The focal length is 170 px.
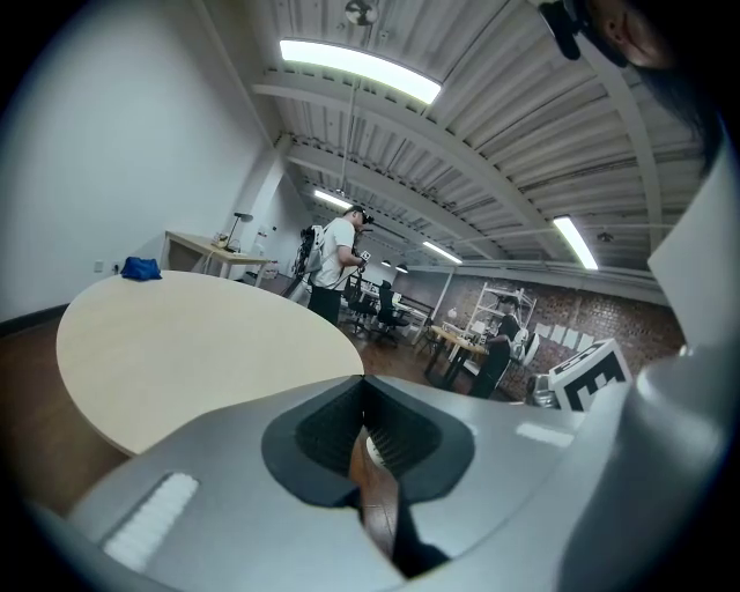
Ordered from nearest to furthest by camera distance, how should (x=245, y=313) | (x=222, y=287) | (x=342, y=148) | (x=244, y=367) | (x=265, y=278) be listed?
(x=244, y=367) → (x=245, y=313) → (x=222, y=287) → (x=342, y=148) → (x=265, y=278)

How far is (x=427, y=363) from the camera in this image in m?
2.860

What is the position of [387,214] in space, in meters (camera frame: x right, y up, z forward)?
(0.592, 2.066, 4.273)

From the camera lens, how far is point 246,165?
6.313ft

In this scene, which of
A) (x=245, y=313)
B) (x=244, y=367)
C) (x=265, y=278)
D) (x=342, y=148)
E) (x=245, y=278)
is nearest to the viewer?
(x=244, y=367)

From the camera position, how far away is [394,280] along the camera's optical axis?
5.040 meters

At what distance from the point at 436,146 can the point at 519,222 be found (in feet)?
6.553

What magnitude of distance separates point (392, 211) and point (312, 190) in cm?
215.8

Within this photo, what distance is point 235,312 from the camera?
541 mm

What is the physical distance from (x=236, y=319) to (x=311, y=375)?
329 millimetres

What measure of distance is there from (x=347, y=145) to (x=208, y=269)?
2.651m

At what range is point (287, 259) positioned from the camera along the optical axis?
5.061 meters

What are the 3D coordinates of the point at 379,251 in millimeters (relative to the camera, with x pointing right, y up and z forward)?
(402, 1161, 4682)

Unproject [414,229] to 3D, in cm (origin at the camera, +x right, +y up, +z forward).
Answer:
(133.8, 174.3, 445.9)

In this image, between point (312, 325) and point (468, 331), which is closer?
point (312, 325)

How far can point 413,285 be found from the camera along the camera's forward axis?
16.339 ft

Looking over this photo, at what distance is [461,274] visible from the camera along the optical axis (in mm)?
4451

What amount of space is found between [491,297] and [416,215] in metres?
2.575

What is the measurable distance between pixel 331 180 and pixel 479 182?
10.649 feet

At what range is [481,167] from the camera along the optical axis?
1464 millimetres

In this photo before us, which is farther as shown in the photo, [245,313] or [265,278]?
[265,278]

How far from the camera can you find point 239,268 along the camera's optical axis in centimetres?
264.9

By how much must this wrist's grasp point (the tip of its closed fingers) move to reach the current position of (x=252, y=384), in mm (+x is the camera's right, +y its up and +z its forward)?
(-239, -134, 187)

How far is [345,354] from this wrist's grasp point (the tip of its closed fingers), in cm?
53.1

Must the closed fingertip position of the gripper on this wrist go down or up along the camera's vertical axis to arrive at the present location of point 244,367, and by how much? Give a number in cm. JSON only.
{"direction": "down", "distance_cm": 11.4}

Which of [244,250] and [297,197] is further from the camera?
[297,197]

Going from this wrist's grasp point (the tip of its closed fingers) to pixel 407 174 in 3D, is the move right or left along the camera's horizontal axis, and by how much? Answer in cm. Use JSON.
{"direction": "right", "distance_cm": 67.9}
